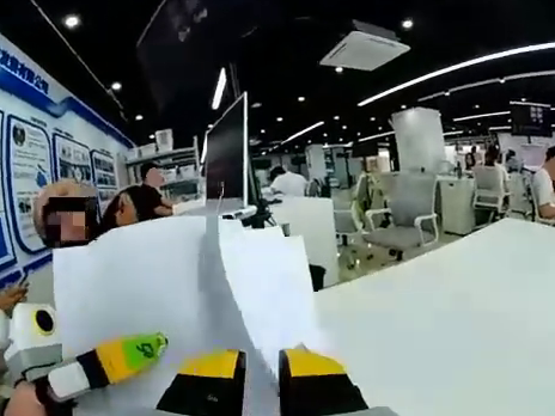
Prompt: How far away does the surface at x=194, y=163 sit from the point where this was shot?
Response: 438.4 centimetres.

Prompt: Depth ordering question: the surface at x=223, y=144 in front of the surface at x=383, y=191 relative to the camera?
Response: Yes.

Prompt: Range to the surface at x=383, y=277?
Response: 42.5 centimetres.

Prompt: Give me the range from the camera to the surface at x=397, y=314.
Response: 29.7 centimetres.

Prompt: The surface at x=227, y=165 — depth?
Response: 59.7 centimetres.

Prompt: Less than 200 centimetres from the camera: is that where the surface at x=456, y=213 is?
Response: No.

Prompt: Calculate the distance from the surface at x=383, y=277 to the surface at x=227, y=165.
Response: 42.6 centimetres.

